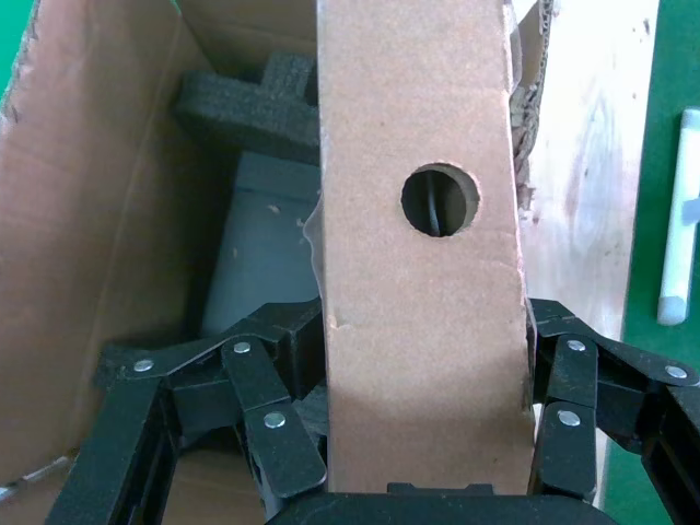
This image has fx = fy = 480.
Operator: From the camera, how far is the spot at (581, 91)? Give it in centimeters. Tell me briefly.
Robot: It's 109.1 cm away.
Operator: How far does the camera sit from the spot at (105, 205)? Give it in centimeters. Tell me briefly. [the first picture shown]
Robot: Maybe 39.4 cm.
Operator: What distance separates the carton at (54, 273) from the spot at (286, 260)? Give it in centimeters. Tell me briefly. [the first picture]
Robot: 21.8 cm
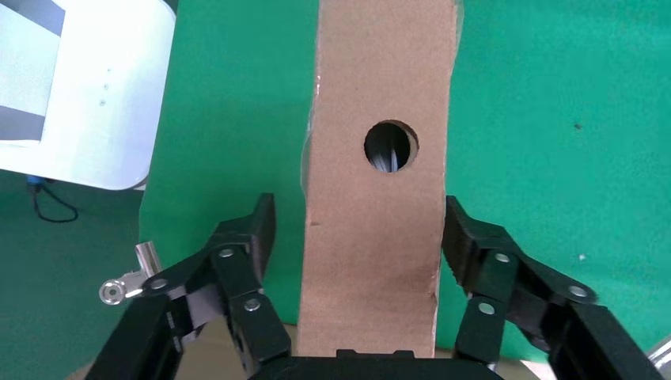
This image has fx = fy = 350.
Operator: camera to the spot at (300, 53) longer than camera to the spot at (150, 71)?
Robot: No.
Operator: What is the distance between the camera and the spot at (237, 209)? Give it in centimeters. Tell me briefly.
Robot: The camera is 39.3 cm from the spot at (237, 209).
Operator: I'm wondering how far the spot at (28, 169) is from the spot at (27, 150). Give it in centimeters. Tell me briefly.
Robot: Roughly 4.1 cm in a straight line.
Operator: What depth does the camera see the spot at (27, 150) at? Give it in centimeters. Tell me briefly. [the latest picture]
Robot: Maybe 77.2 cm.
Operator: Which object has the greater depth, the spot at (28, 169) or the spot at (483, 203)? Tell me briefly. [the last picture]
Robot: The spot at (28, 169) is more distant.
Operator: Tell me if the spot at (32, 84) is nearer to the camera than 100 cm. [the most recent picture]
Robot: Yes.
